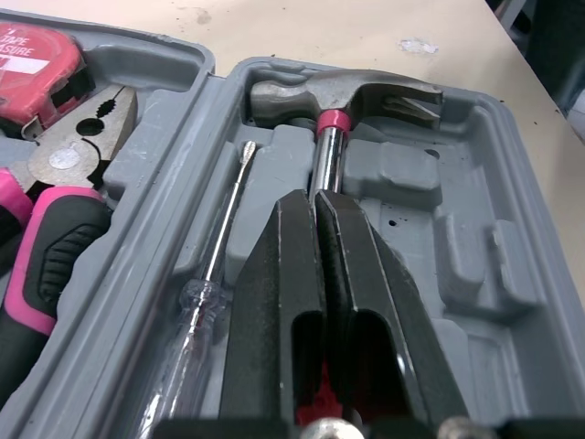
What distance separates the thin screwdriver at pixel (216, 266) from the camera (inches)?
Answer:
About 3.9 inches.
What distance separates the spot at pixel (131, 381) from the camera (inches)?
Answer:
About 3.1 inches.
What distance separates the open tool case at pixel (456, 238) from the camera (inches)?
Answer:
About 4.3 inches.
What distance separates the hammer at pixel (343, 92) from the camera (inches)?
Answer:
About 5.2 inches.
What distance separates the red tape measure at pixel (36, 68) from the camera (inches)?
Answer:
About 5.2 inches.
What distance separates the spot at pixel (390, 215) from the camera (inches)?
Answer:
About 4.9 inches.
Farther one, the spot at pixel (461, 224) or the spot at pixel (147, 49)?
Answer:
The spot at pixel (147, 49).
